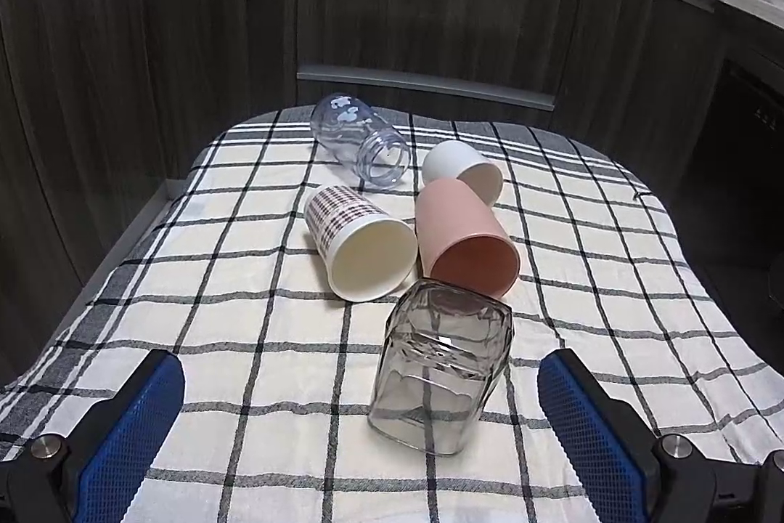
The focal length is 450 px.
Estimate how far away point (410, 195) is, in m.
0.473
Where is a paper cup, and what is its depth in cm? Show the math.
Location: (367, 248)
Opposite edges: (320, 254), (404, 222)
Span in pixels = sqrt((404 - 320)^2 + (254 - 222)^2) = 90 px
True span: about 6.6 cm
Depth = focal length * true span / span in pixels = 450 * 6.6 / 90 = 33.0 cm
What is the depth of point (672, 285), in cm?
37.6
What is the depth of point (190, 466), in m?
0.224
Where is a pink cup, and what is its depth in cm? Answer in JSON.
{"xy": [480, 242], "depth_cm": 33.2}
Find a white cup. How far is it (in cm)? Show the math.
Location: (452, 160)
Opposite edges: (425, 158), (503, 182)
Span in pixels = sqrt((503 - 425)^2 + (182 - 158)^2) = 82 px
True span: about 8.1 cm
Depth = focal length * true span / span in pixels = 450 * 8.1 / 82 = 44.5 cm
